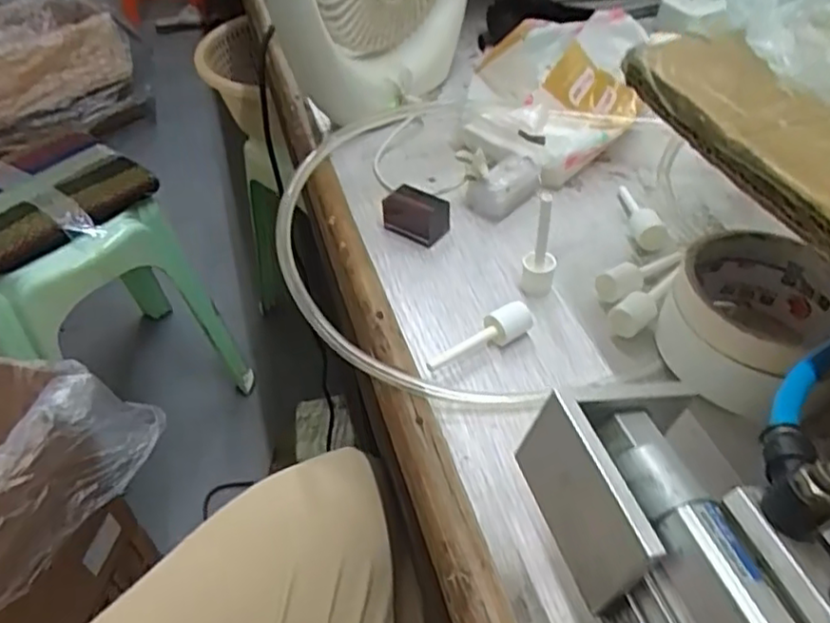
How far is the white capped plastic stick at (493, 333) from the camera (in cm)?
35.4
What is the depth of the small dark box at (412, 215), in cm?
43.0
